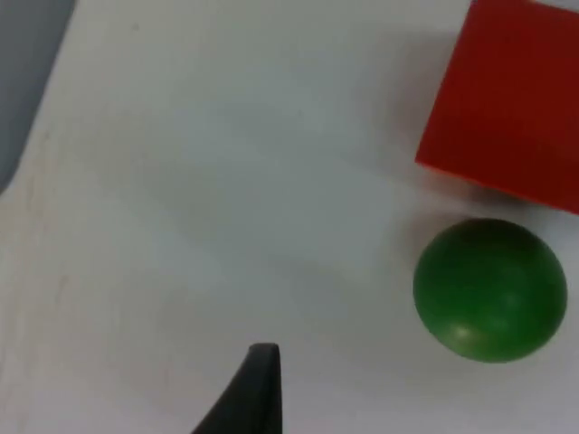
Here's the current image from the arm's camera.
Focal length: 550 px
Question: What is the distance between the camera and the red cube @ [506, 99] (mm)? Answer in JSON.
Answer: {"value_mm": 150}

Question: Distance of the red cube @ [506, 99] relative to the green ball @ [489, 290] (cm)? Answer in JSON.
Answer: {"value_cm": 5.3}

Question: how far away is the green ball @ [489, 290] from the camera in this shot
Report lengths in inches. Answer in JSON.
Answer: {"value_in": 6.3}

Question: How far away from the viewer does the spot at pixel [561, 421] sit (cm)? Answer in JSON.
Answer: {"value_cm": 19.2}

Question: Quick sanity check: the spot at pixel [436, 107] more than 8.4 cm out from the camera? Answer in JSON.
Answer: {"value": true}

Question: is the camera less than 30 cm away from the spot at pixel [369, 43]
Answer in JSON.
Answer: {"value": true}

